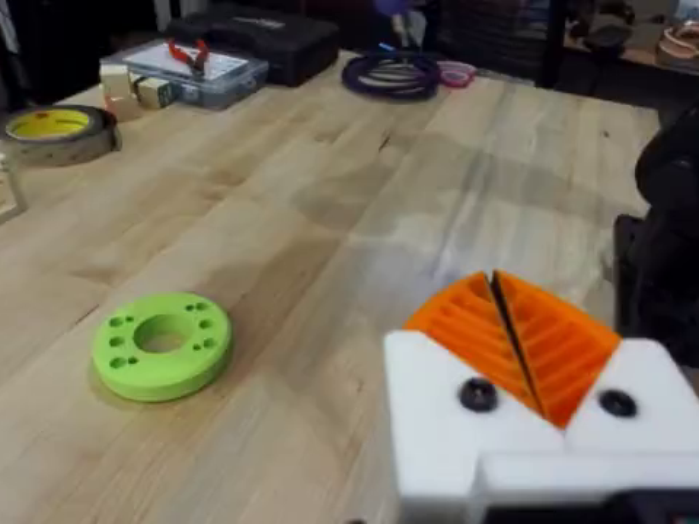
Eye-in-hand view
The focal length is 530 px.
Question: Depth estimate for the surface at (313,336), please.
Answer: Approximately 39.3 centimeters

Question: How far back from the lens is the surface at (229,216)?
Answer: Approximately 51.5 centimeters

Question: distance from camera to the surface at (114,342)?
Answer: Approximately 35.4 centimeters

Question: Roughly how far is the surface at (229,216) from the surface at (313,336) in the actual scene?
Answer: Approximately 18.1 centimeters

Question: In this picture, how far from the camera is the surface at (340,466)?
Answer: Approximately 31.1 centimeters

Question: Please give distance of the surface at (114,342) from the surface at (340,466).
Answer: Approximately 17.0 centimeters

Question: How far is the surface at (669,40) beyond the surface at (305,494) as seen from the camera?
Answer: Approximately 111.2 centimeters

Question: Measure the surface at (669,40) to the surface at (305,494), straight line.
Answer: Approximately 159.5 centimeters

